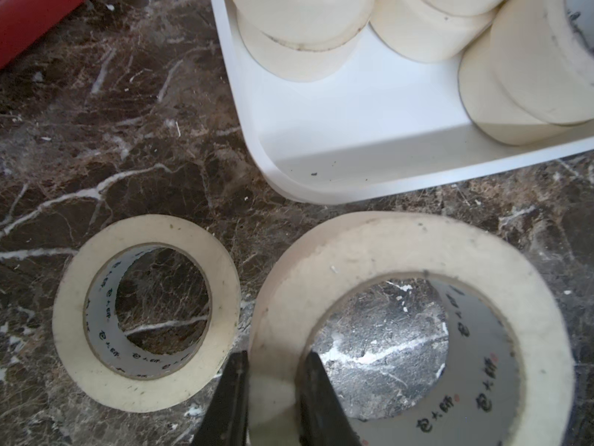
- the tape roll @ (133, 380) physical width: 11 cm
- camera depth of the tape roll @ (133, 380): 16 cm
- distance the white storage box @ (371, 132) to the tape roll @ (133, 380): 26 cm
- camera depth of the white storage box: 23 cm
